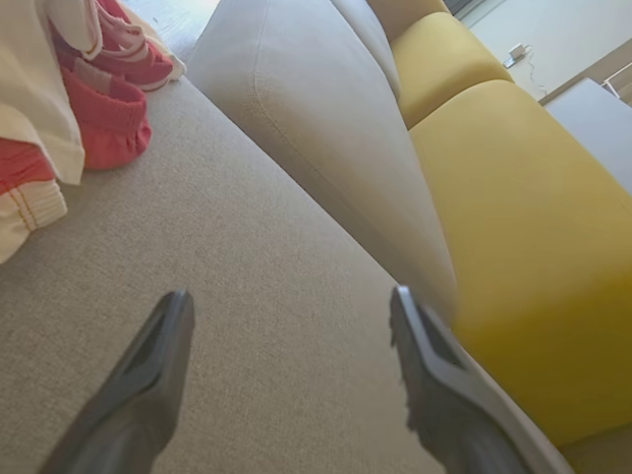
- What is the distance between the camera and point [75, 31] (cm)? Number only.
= 20
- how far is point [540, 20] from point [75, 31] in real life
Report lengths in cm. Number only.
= 272
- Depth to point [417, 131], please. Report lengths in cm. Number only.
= 170
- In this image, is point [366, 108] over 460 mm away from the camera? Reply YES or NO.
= YES.
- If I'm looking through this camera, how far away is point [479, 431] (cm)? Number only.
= 7
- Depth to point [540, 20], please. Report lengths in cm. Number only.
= 247
